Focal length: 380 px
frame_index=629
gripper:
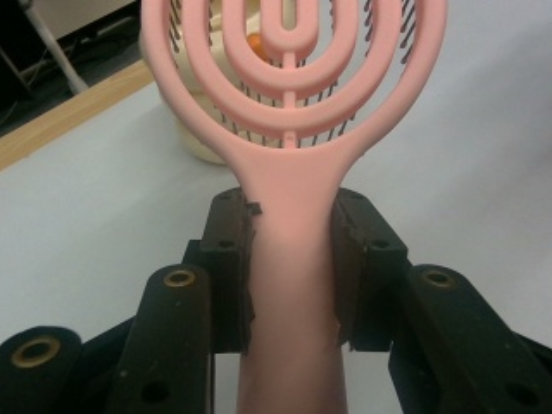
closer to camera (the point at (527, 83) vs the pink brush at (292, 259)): The pink brush at (292, 259)
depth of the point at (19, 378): 4.7cm
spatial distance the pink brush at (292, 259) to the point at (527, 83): 29.5cm
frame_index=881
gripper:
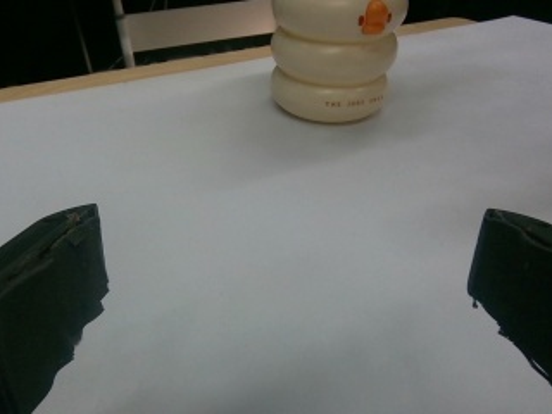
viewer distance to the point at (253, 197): 24.2cm
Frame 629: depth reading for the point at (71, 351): 5.3cm
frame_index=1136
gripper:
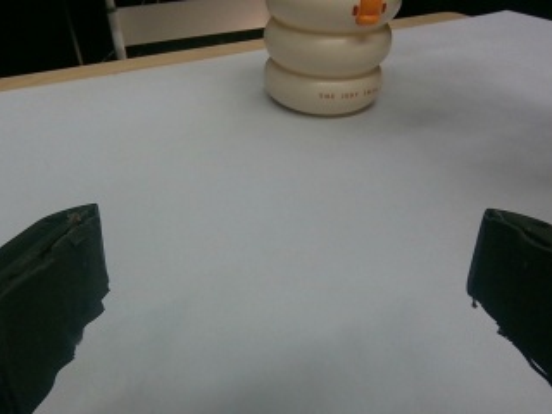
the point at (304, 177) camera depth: 25.1cm
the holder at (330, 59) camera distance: 27.7cm
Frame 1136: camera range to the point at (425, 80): 38.3cm
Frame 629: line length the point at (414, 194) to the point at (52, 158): 30.3cm
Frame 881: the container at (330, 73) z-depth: 28.4cm
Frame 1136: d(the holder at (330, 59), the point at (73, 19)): 148.1cm
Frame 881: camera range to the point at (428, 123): 32.6cm
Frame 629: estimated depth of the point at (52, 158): 32.5cm
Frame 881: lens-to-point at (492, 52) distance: 46.7cm
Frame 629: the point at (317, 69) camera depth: 8.6cm
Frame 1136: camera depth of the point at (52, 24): 136.5cm
